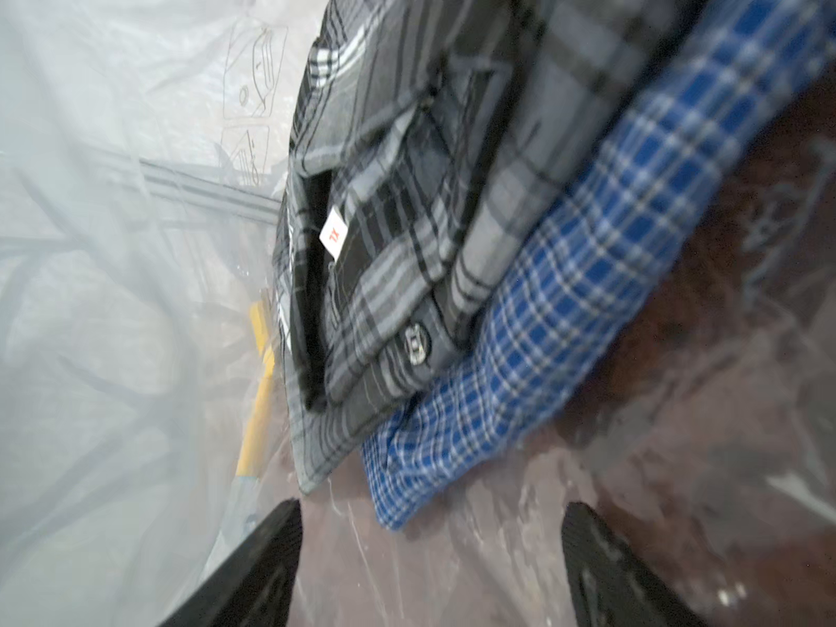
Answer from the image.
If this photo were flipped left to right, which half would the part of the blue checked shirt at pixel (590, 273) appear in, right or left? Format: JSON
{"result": "left"}
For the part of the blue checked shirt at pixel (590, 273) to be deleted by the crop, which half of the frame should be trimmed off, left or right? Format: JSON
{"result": "right"}
